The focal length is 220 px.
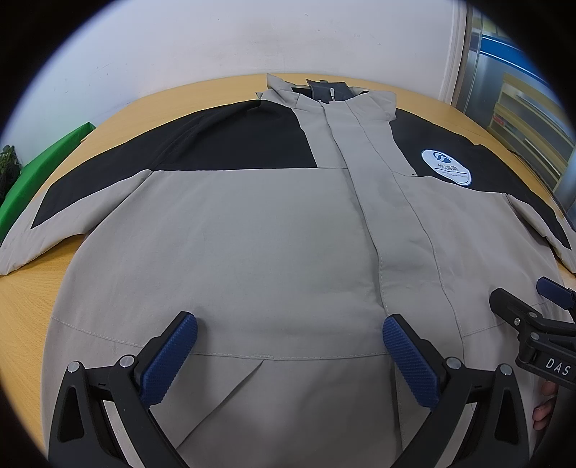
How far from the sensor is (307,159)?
206 mm

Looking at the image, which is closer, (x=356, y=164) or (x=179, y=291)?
(x=179, y=291)

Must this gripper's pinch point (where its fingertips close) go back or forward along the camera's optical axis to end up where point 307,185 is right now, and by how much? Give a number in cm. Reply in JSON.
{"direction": "forward", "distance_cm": 5.0}

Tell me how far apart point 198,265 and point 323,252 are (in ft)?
0.26

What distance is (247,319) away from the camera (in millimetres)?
114

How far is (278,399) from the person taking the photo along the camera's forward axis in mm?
89

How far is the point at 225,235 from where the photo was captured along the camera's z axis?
0.15 meters

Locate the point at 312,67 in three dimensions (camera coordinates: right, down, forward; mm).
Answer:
(77, -633, 587)

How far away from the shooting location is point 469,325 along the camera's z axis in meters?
0.10

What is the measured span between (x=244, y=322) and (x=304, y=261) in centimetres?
5.1

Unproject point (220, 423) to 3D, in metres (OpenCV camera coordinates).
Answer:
(-0.034, 0.084, 0.080)

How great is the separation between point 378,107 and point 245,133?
224 millimetres

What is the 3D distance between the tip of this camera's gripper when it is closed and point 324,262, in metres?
0.03

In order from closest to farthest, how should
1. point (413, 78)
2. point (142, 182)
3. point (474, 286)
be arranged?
point (474, 286), point (142, 182), point (413, 78)

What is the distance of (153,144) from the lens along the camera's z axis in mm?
238

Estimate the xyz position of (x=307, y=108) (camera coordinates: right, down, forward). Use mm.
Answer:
(26, -211, 289)

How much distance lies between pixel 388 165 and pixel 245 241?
16.4cm

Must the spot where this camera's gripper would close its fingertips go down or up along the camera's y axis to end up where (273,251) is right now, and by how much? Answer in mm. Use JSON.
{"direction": "up", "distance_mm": 33}

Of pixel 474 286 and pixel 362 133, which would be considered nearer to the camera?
pixel 474 286

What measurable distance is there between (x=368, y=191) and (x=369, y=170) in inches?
1.37

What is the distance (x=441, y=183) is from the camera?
0.19 meters

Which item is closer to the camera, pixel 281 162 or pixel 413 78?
pixel 281 162

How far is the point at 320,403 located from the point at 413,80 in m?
0.97

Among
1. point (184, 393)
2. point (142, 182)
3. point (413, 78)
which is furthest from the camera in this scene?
point (413, 78)

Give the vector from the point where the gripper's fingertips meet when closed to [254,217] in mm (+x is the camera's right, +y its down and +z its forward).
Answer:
(-25, -57, 27)

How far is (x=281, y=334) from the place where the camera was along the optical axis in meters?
0.11

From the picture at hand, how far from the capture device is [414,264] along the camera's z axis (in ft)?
0.44
